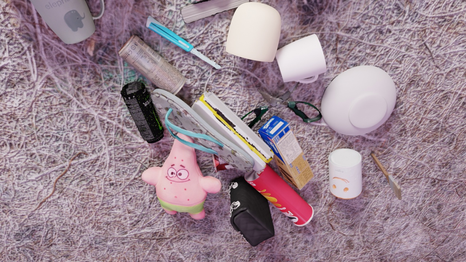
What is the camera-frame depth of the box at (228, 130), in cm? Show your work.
Opposite edges: (200, 96), (266, 163)
Actual size across the view ≈ 20.6 cm
Size in the image = √((266 - 200)² + (163 - 96)²) = 94 px
Focal length ≈ 330 px
Distance = focal length × actual size / size in the image = 330 × 20.6 / 94 = 72.3 cm
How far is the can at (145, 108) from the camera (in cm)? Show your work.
Opposite edges: (129, 82), (157, 141)
Actual size across the view ≈ 14.2 cm
Size in the image = √((157 - 129)² + (141 - 82)²) = 65 px
Distance = focal length × actual size / size in the image = 330 × 14.2 / 65 = 72.1 cm
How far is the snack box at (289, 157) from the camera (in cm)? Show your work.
Opposite edges: (269, 119), (305, 184)
Actual size across the view ≈ 17.9 cm
Size in the image = √((305 - 269)² + (184 - 119)²) = 74 px
Distance = focal length × actual size / size in the image = 330 × 17.9 / 74 = 79.8 cm
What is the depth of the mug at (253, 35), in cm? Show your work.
Opposite edges: (261, 3), (248, 59)
Actual size across the view ≈ 11.2 cm
Size in the image = √((261 - 248)² + (59 - 3)²) = 57 px
Distance = focal length × actual size / size in the image = 330 × 11.2 / 57 = 64.8 cm
